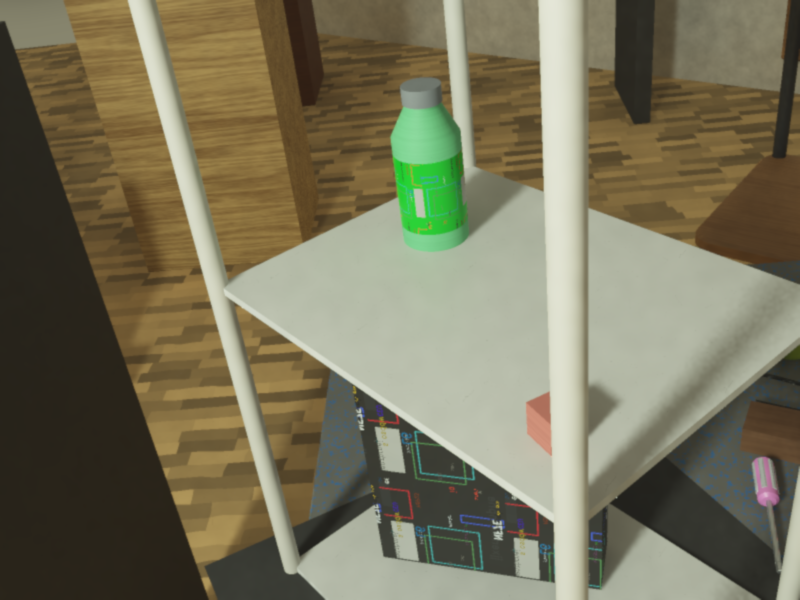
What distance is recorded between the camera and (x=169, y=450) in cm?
203.8

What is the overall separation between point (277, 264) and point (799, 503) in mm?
441

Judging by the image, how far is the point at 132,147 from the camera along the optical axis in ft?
8.264

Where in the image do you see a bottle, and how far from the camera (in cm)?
[429,169], 65.9 cm

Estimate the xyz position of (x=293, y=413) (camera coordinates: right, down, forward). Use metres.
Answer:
(-0.250, 0.267, 2.098)

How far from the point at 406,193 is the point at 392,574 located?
37.6cm

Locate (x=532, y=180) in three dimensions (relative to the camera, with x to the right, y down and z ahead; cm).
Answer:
(44.1, -39.8, 297.4)

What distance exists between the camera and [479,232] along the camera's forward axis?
2.344ft

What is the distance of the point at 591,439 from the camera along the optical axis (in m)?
0.502

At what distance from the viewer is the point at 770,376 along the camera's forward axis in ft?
3.341

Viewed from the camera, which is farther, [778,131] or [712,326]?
[778,131]

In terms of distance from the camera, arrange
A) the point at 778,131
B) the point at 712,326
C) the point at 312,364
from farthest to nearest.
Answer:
the point at 312,364, the point at 778,131, the point at 712,326

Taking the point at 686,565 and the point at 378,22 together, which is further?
the point at 378,22

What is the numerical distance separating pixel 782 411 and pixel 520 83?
2996mm

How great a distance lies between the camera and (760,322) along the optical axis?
1.883 ft

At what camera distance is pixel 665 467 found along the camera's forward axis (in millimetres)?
923

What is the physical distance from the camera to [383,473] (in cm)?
79.2

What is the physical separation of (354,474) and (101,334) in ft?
1.666
